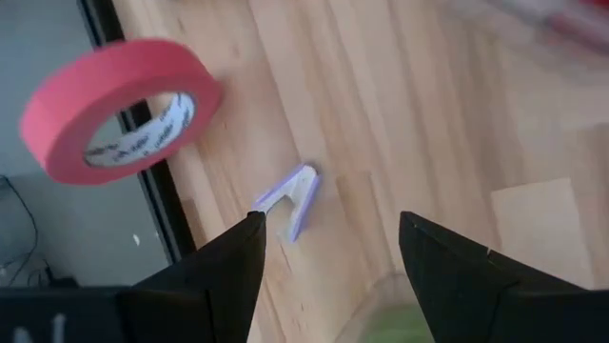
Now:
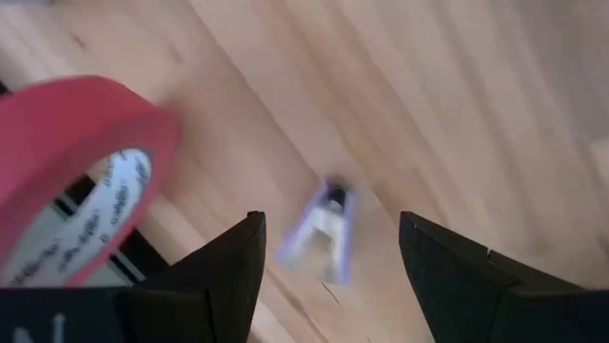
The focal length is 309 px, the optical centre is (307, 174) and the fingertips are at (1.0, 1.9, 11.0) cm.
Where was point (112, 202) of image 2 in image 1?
[160, 132]
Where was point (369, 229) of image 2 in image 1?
[326, 210]
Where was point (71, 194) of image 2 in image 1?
[135, 118]
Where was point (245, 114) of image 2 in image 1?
[266, 102]
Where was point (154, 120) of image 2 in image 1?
[207, 83]
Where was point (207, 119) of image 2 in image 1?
[241, 98]
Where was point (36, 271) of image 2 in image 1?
[102, 153]
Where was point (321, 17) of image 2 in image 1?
[331, 50]
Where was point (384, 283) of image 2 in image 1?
[326, 256]
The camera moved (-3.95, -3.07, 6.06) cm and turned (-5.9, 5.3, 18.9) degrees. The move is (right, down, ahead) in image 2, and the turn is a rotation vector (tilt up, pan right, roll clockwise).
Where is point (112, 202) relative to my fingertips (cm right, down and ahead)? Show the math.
In image 1: (160, 132)
Lens distortion: small
With the camera's turn undone = (160, 132) rotated by (5.9, -5.3, -18.9) degrees = (110, 155)
Parallax in y = 155 - 202 = -47 px
Pixels from centre = 155 - 174 = -19 px
Depth = (focal length × move down - pixels from centre × move ahead) / parallax = (309 × (-3.07) - (-19) × 6.06) / (-47) = (-948.63 - (-115.14)) / (-47) = -833.49 / (-47) = 17.7 cm
Right of the camera = (x - centre x) × depth / focal length = (112 - 307) × 17.7 / 309 = -11.2 cm
Down from the camera = (y - centre y) × depth / focal length = (202 - 174) × 17.7 / 309 = 1.6 cm
Offset = (right, down, depth) - fingertips = (-11.2, 1.6, 17.7) - (1.0, 1.9, 11.0) = (-12.2, -0.3, 6.7) cm
Between the fingers? no
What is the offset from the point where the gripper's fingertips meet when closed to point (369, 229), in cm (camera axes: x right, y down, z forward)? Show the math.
In image 1: (326, 210)
Lens distortion: small
With the camera's turn undone = (326, 210) rotated by (5.9, -5.3, -18.9) degrees = (303, 175)
Parallax in x = 303 - 369 = -66 px
Pixels from centre = 303 - 307 = -4 px
Depth = (focal length × move right - pixels from centre × move ahead) / parallax = (309 × (-3.95) - (-4) × 6.06) / (-66) = (-1220.55 - (-24.24)) / (-66) = -1196.31 / (-66) = 18.1 cm
Right of the camera = (x - centre x) × depth / focal length = (369 - 307) × 18.1 / 309 = 3.6 cm
Down from the camera = (y - centre y) × depth / focal length = (229 - 174) × 18.1 / 309 = 3.2 cm
Offset = (right, down, depth) - fingertips = (3.6, 3.2, 18.1) - (1.0, 1.9, 11.0) = (2.6, 1.3, 7.1) cm
Between the fingers? no
